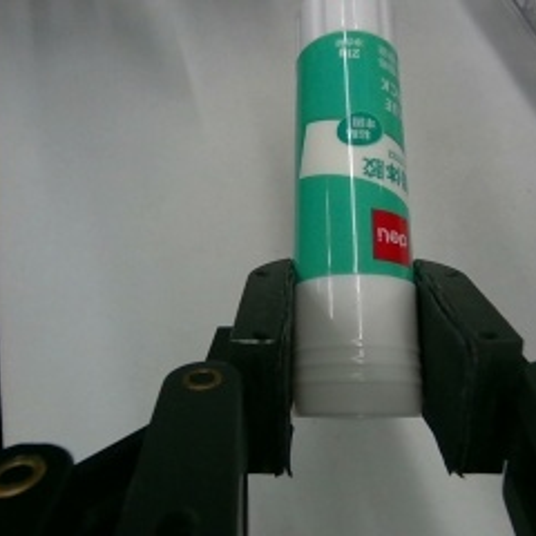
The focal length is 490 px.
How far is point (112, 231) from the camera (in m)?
0.192
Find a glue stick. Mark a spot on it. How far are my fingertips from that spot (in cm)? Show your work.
Where the fingertips would meet: at (348, 296), depth ≈ 11.2 cm
Glue stick: at (358, 376), depth ≈ 7.6 cm
Ahead = object depth - fingertip depth = 7.6 - 11.2 = -3.6 cm
Right of the fingertips ≈ -0.1 cm
Down from the fingertips ≈ 1.1 cm
Straight-line distance = √(ahead² + right² + down²) = √((-3.6)² + (-0.1)² + 1.1²) = 3.8 cm
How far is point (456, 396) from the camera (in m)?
0.072
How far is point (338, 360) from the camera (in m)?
0.077
